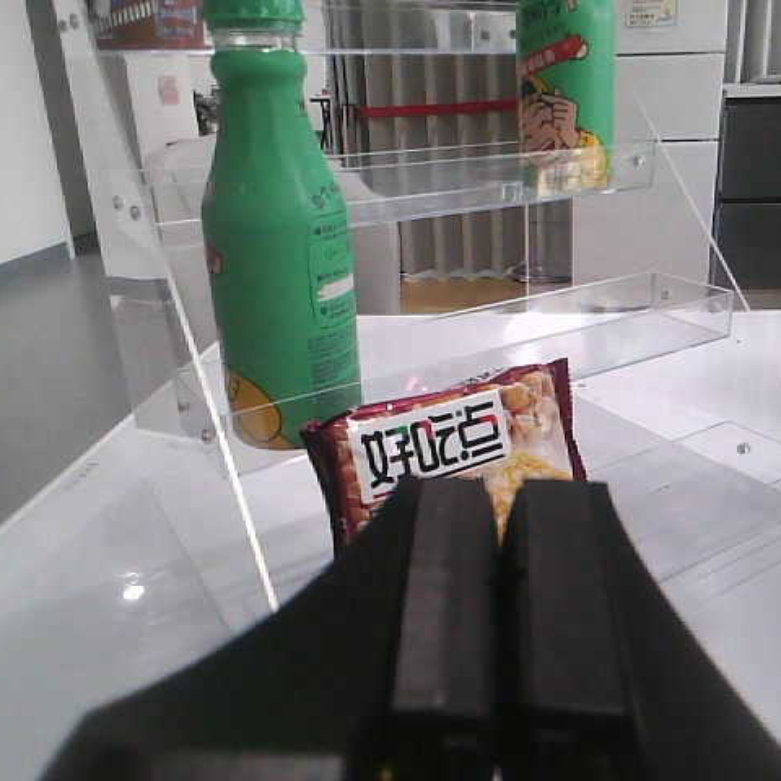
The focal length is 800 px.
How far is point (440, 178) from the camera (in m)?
0.472
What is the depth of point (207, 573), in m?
0.465
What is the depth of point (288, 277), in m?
0.360
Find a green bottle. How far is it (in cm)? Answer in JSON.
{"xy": [277, 235], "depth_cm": 35.2}
